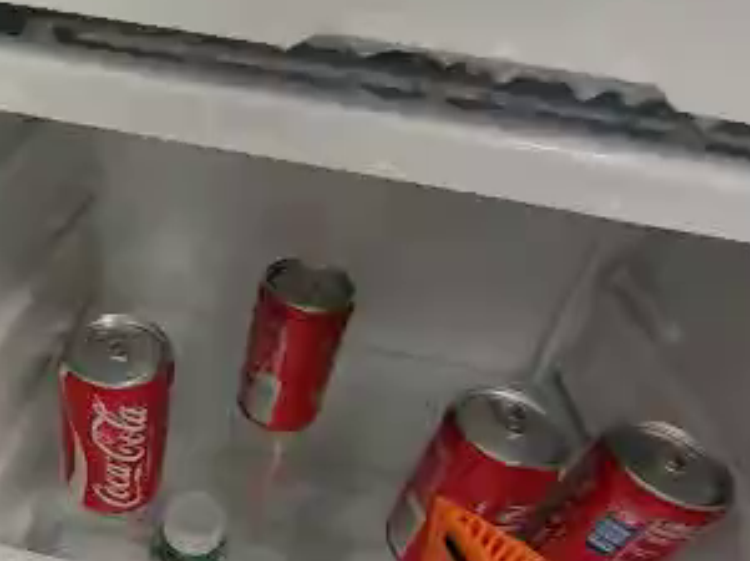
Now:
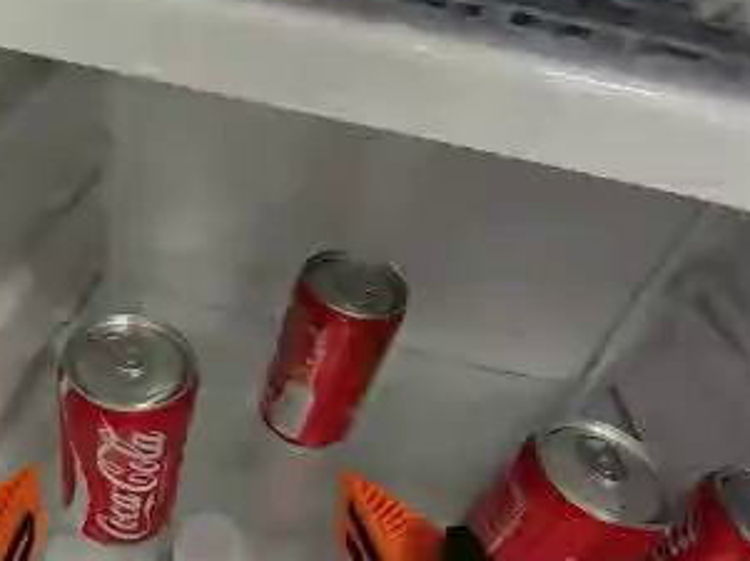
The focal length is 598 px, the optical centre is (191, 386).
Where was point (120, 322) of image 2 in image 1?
[109, 321]
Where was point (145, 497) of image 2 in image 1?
[134, 466]
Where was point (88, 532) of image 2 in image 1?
[88, 502]
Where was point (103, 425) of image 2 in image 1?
[96, 401]
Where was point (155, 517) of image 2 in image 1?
[144, 486]
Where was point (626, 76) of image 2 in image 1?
[417, 116]
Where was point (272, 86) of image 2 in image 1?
[193, 131]
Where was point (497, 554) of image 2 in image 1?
[431, 504]
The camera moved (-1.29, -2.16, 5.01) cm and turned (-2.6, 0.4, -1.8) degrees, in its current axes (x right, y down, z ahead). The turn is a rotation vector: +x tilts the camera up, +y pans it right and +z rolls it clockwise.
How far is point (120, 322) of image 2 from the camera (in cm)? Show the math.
Same point in image 1: (109, 321)
Lens distortion: small
Without the rotation = (109, 321) rotated by (2.6, -0.4, 1.8) degrees = (107, 291)
Disparity in y = 291 - 322 = -31 px
Pixels from centre = 291 - 386 = -95 px
Depth = (focal length * move down - pixels from centre * move ahead) / disparity = (598 * (-2.16) - (-95) * 5.01) / (-31) = (-1291.68 - (-475.95)) / (-31) = -815.73 / (-31) = 26.3 cm
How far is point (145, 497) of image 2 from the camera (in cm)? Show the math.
Same point in image 1: (134, 466)
Lens distortion: small
Without the rotation = (134, 466) rotated by (2.6, -0.4, 1.8) degrees = (128, 437)
Disparity in y = 437 - 497 = -60 px
Pixels from centre = 437 - 386 = 51 px
Depth = (focal length * move down - pixels from centre * move ahead) / disparity = (598 * (-2.16) - 51 * 5.01) / (-60) = (-1291.68 - 255.51) / (-60) = -1547.19 / (-60) = 25.8 cm
